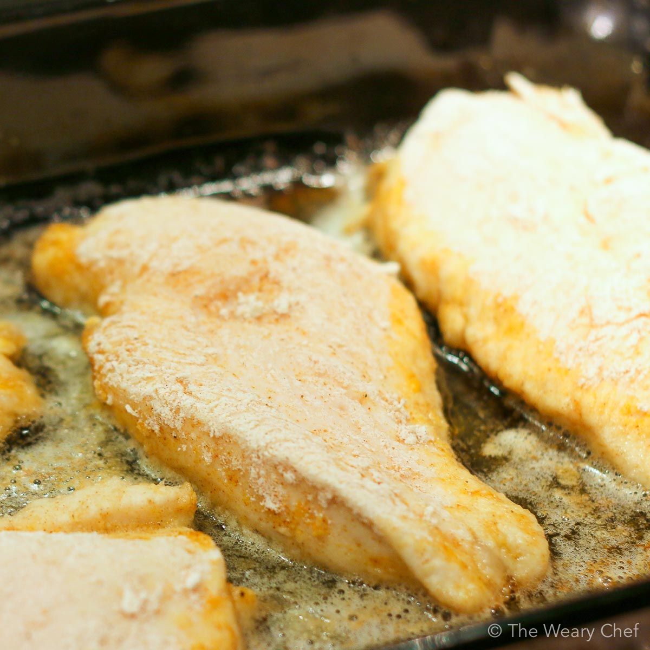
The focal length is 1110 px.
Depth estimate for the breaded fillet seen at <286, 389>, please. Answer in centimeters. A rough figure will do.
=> 29
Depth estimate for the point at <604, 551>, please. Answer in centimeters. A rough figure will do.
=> 28
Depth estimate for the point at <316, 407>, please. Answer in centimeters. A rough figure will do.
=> 28
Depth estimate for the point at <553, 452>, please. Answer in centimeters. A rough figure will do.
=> 31
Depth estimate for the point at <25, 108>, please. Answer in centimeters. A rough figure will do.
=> 38
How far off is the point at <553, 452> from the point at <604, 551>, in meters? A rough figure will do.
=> 0.04
